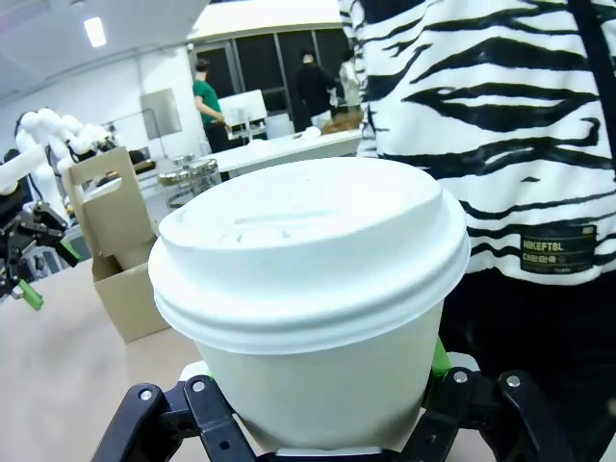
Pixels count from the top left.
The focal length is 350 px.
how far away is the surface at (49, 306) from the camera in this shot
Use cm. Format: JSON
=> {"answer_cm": 52.0}
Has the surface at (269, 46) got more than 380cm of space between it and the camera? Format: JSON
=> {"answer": true}
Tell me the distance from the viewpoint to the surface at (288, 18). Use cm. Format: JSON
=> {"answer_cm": 584.5}
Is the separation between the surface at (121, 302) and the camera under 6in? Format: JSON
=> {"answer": false}
